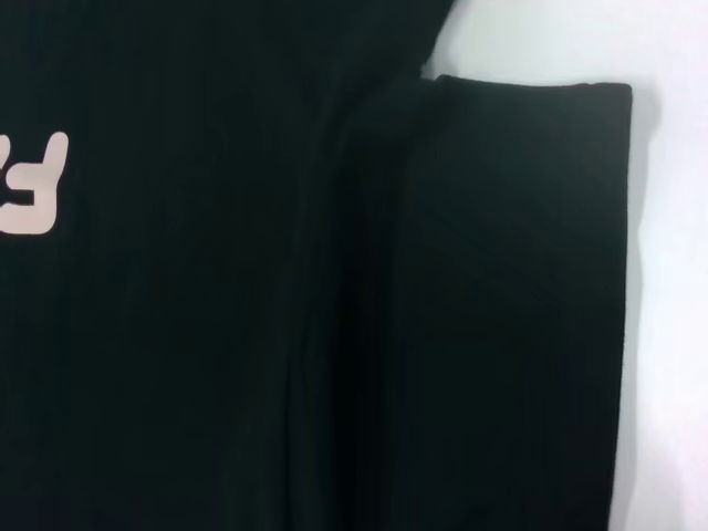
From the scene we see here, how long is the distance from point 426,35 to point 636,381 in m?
0.134

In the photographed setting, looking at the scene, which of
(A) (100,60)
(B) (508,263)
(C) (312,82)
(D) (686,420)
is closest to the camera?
(D) (686,420)

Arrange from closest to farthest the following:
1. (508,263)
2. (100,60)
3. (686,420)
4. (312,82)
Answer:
(686,420) < (508,263) < (312,82) < (100,60)

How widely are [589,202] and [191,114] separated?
16.0cm

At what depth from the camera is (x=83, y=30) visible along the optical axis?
0.309 m

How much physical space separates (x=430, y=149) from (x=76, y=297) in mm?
159

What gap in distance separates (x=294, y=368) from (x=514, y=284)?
2.99 inches

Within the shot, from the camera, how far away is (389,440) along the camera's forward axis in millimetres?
216

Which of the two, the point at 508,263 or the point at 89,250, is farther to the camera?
the point at 89,250

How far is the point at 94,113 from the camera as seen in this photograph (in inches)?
11.64

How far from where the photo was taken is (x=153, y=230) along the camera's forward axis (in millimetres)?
271

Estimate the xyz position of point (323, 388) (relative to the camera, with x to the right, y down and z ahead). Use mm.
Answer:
(-12, 40, 219)

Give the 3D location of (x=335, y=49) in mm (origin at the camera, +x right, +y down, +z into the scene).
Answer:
(-9, -82, 253)

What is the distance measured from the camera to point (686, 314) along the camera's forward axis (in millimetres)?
192

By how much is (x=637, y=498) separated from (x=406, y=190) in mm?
117

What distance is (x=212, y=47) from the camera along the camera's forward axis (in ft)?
0.910

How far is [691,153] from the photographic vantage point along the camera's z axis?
200mm

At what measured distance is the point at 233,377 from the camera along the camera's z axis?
243 millimetres

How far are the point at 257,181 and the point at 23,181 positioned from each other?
122 millimetres

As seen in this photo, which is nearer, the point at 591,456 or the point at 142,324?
the point at 591,456

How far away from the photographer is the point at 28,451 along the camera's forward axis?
10.75 inches

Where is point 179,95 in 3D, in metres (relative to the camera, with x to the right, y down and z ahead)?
(-0.075, -0.071, 0.279)
